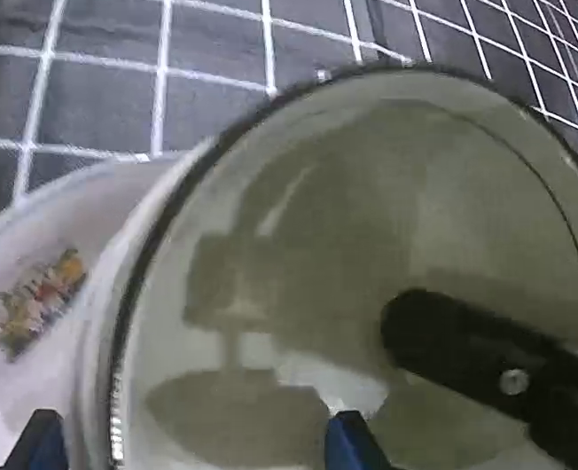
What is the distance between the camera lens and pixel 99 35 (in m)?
0.217

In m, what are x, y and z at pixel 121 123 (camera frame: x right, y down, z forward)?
(-0.065, -0.045, 0.206)

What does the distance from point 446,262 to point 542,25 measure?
36.6 centimetres

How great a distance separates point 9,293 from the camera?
0.419 feet

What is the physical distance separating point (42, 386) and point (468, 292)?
4.52 inches

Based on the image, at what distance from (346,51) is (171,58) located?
95 millimetres

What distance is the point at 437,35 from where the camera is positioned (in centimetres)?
31.4

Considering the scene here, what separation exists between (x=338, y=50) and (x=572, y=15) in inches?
12.23

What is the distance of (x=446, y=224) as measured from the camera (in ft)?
0.396

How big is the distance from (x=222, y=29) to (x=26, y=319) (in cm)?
16.9

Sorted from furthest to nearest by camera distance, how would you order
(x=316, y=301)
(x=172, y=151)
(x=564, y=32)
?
(x=564, y=32)
(x=172, y=151)
(x=316, y=301)

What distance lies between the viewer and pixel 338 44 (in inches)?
10.71

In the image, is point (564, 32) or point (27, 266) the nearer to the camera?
point (27, 266)

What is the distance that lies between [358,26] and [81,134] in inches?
6.58

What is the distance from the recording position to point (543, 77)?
1.162 feet

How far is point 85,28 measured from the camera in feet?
0.707

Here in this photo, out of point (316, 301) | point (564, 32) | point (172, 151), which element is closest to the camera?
point (316, 301)

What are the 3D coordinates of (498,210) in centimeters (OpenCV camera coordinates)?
(4.8, -0.6, 11.7)

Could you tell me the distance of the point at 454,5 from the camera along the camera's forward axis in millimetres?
338

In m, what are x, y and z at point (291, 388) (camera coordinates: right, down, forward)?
(0.001, 0.034, 0.117)

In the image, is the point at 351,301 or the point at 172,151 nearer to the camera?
the point at 351,301

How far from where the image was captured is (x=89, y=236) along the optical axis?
0.145 meters

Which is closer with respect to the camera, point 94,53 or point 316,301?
point 316,301
